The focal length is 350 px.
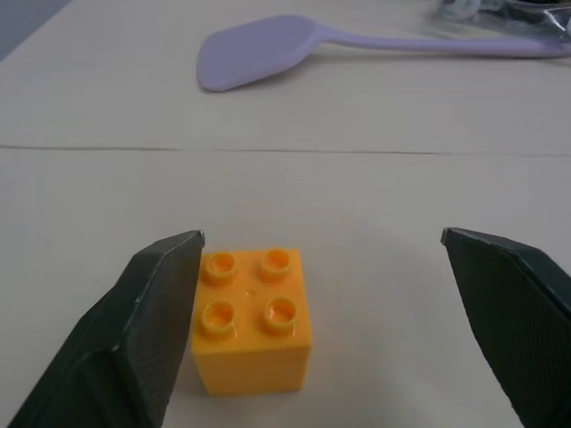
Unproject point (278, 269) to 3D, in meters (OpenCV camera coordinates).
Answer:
(-0.002, 0.015, 0.099)

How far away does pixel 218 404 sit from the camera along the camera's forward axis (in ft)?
0.338

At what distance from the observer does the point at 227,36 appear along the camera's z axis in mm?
281

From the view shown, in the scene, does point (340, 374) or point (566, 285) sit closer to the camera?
point (566, 285)

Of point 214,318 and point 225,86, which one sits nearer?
point 214,318

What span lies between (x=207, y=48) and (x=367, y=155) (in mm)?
163

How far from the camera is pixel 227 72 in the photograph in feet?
0.773

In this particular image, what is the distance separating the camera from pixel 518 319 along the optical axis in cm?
6.7

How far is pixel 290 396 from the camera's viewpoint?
4.13 inches

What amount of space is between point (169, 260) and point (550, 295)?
0.239ft

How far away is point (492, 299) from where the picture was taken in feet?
0.248

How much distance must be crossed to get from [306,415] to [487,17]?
1.243 ft

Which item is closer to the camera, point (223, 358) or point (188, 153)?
point (223, 358)

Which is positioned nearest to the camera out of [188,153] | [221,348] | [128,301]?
[128,301]

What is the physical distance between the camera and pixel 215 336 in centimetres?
8.8

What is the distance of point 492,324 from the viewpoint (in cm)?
7.5

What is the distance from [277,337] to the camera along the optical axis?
0.089 metres

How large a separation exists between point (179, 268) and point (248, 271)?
0.026 meters

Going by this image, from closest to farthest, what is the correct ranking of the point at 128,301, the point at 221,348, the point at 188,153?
1. the point at 128,301
2. the point at 221,348
3. the point at 188,153

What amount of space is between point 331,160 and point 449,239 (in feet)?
0.313

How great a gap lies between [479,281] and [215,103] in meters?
0.183

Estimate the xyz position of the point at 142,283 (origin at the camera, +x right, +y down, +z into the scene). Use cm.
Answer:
(-2.6, 1.3, 6.5)

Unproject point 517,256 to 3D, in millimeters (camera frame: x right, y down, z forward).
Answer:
(47, 8, 71)
